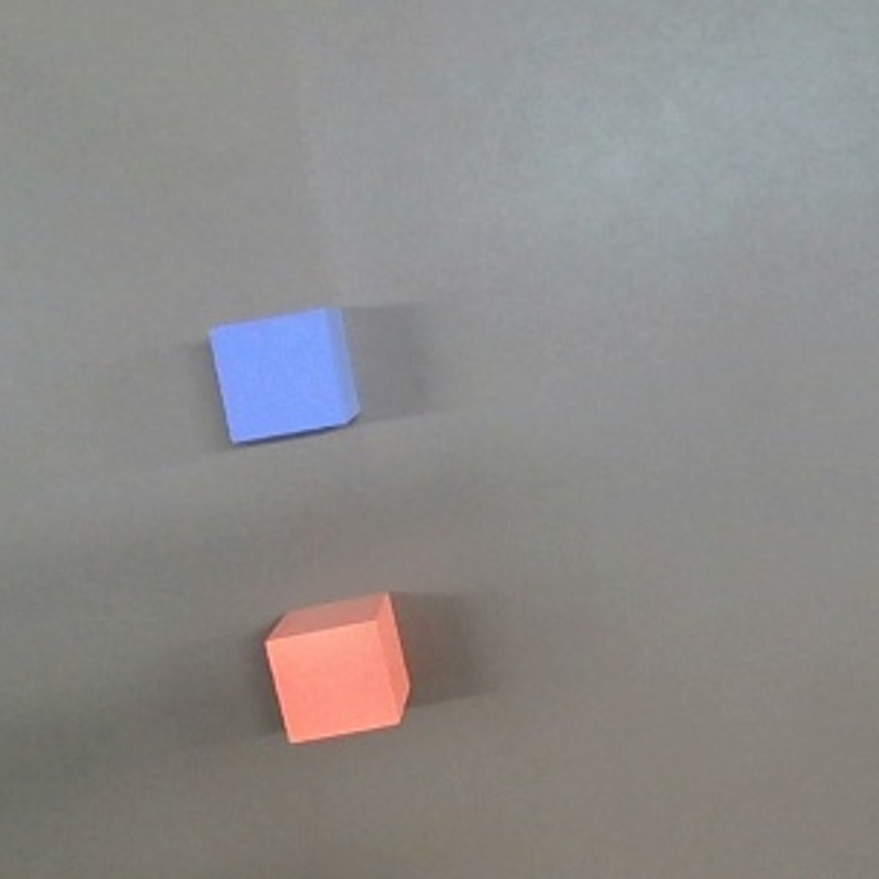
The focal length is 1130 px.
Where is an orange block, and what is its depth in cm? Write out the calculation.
Position in the image: (332, 668)
Edges: (326, 603), (350, 735)
Size in the image = √((350 − 326)² + (735 − 603)²) = 134 px
Physical size ≈ 7.5 cm
Depth = focal length × physical size ÷ size in the image = 1130 × 7.5 ÷ 134 = 63.2 cm
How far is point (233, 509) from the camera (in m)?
0.648
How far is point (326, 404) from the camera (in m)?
0.579
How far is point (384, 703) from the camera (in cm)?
61.0
